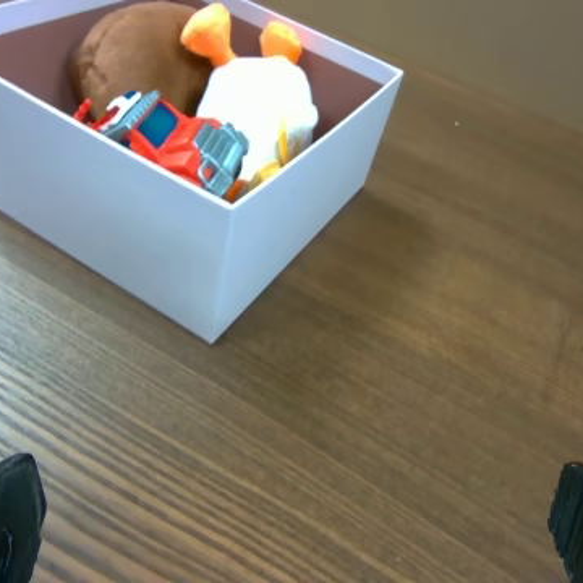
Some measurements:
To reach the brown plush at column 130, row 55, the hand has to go left.
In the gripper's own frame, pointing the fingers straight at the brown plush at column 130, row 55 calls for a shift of 4.2in to the left and 2.7in up.
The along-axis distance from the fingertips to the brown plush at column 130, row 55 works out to 10.3in.
